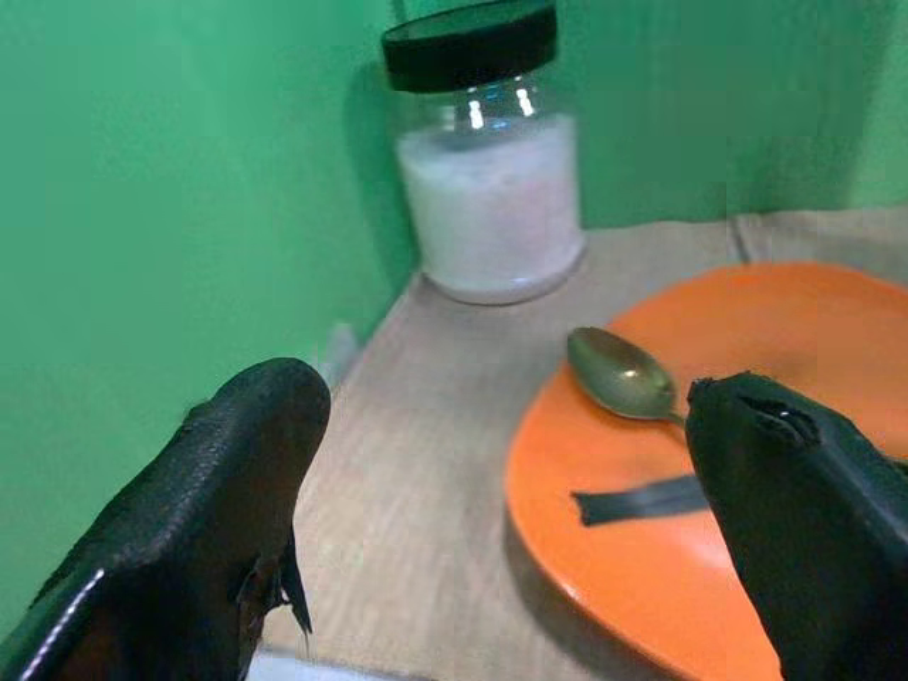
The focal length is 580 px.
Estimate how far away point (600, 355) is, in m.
0.287
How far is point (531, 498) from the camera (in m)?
0.241
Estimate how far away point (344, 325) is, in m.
0.345
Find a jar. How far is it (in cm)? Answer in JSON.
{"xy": [484, 124], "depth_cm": 31.7}
